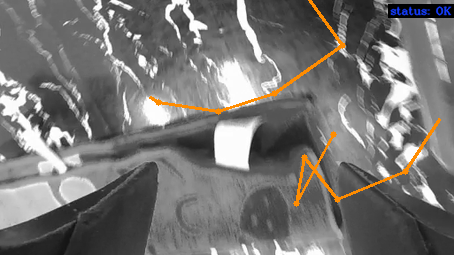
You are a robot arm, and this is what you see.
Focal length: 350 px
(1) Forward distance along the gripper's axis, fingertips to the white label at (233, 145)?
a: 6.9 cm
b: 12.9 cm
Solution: a
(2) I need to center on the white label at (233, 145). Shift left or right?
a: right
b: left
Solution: b
